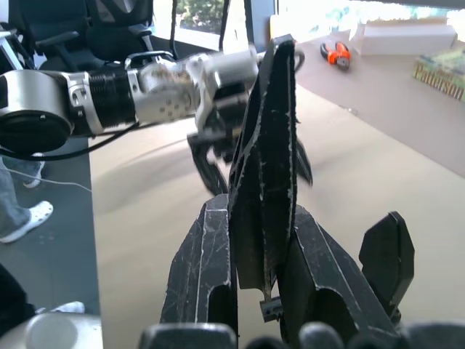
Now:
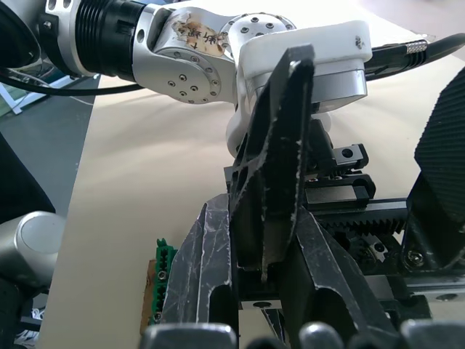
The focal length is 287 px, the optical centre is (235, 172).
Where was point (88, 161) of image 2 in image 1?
[104, 265]
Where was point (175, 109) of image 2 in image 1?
[168, 203]
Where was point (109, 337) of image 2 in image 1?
out of view
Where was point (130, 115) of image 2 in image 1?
[129, 214]
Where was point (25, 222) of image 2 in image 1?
[34, 329]
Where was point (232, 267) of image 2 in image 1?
on the gripper
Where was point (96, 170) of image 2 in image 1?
[115, 272]
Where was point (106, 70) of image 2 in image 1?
moved
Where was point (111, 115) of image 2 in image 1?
[112, 216]
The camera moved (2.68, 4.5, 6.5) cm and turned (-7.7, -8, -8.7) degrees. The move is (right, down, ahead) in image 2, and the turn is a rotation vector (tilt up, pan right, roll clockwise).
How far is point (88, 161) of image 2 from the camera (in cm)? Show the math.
Same point in image 1: (104, 265)
Lens distortion: small
With the camera's turn undone = (104, 265) rotated by (7.7, 8, 8.7) degrees = (144, 204)
Disparity in x = 144 − 88 = 56 px
Pixels from centre = 144 − 235 = -91 px
Depth = (focal length × move right − pixels from centre × move ahead) / disparity = (287 × 2.68 − (-91) × 6.5) / 56 = (769.16 − (-591.5)) / 56 = 1360.66 / 56 = 24.3 cm
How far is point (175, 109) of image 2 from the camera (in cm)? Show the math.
Same point in image 1: (168, 203)
Lens distortion: small
With the camera's turn undone = (168, 203) rotated by (7.7, 8, 8.7) degrees = (208, 157)
Disparity in y = 157 − 109 = 48 px
Pixels from centre = 157 − 172 = -15 px
Depth = (focal length × move down − pixels from centre × move ahead) / disparity = (287 × 4.5 − (-15) × 6.5) / 48 = (1291.5 − (-97.5)) / 48 = 1389 / 48 = 28.9 cm
